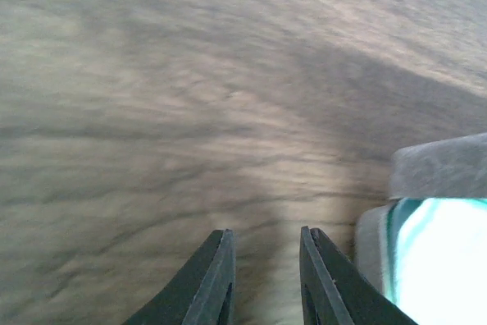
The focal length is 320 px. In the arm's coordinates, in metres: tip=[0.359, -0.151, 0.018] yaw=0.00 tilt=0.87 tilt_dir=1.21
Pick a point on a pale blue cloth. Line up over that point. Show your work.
Pale blue cloth: pixel (460, 267)
Spot straight below the gripper: (256, 248)
Error right in the image ~ 0.068 m
Error up in the image ~ -0.007 m
Image right, in the arm's axes = (cos(yaw), sin(yaw)) = (cos(0.00), sin(0.00)) = (1.000, 0.000)
Image up, in the arm's axes = (-sin(yaw), cos(yaw)) = (0.000, 1.000)
Move = error right * image right + error up * image up = 0.068 * (1.000, 0.000) + (-0.007) * (0.000, 1.000) = (0.068, -0.007) m
Goal = tip + move = (0.359, -0.151) + (0.068, -0.007) = (0.427, -0.158) m
Distance to move = sqrt(0.068**2 + (-0.007)**2) = 0.068 m
Already lined up (within 0.02 m)? 0.068 >= 0.02, so no
